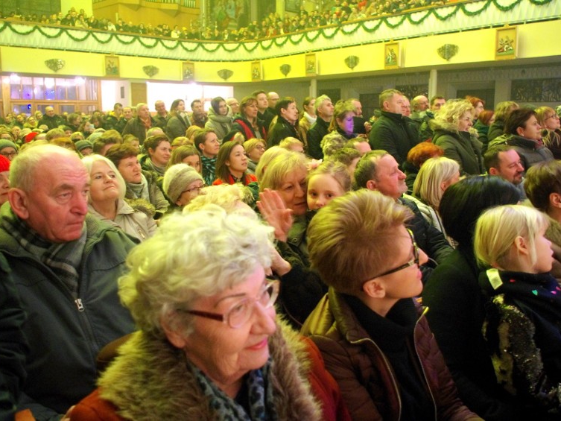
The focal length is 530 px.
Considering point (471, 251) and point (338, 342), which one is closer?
point (338, 342)

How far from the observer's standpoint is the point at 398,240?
1965 millimetres

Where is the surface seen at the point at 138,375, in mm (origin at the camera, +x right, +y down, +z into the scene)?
(-371, 432, 1383)

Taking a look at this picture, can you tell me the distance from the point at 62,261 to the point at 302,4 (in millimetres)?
25055

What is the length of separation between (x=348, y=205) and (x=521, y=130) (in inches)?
162

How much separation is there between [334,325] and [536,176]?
1891mm

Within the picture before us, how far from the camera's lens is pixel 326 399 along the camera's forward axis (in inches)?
65.4

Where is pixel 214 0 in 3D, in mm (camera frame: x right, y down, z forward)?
(-3025, -9697, 24317)

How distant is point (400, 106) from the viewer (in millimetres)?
6132

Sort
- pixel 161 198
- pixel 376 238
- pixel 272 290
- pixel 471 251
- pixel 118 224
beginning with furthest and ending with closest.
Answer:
1. pixel 161 198
2. pixel 118 224
3. pixel 471 251
4. pixel 376 238
5. pixel 272 290

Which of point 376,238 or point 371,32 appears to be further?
point 371,32

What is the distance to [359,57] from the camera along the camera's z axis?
16.6 metres

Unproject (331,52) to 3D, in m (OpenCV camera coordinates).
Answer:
(1.71, -5.32, 17.71)

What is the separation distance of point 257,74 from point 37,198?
19.1 metres

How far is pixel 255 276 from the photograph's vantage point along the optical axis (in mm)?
1451

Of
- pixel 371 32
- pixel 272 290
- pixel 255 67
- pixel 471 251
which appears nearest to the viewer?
pixel 272 290

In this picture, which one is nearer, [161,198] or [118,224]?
[118,224]

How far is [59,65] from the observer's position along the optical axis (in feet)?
58.8

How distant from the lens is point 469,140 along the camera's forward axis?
5.96 meters

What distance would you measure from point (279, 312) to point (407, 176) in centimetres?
265

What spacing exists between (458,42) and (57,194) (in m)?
13.7

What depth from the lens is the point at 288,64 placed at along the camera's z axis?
19.2 m

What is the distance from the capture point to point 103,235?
2341 mm
